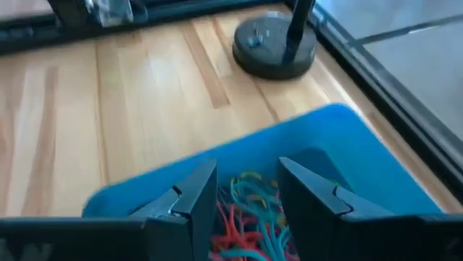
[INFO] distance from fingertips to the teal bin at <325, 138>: 0.193 m
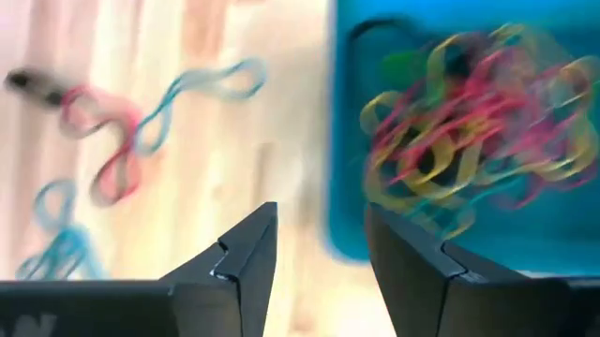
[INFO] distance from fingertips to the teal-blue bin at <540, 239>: 0.213 m
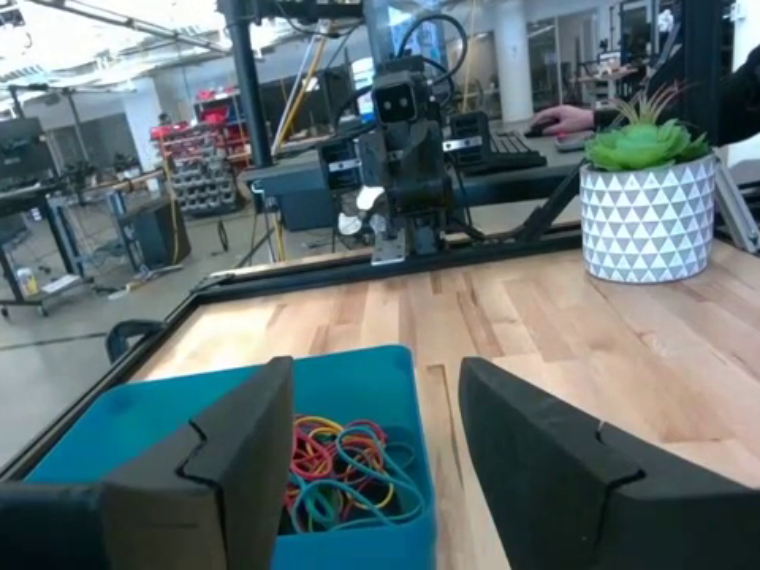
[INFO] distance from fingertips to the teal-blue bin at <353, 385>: 0.302 m
